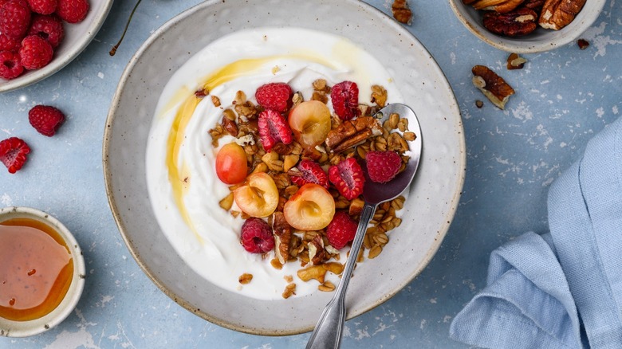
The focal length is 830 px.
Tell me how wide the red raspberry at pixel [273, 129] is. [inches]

0.7in.

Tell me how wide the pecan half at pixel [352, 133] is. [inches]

0.6in.

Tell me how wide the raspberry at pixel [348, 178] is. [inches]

0.7in.

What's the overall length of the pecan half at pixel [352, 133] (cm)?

3.5cm.

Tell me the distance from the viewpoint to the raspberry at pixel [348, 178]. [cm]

49.6cm.

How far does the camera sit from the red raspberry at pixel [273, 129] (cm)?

50.2cm.

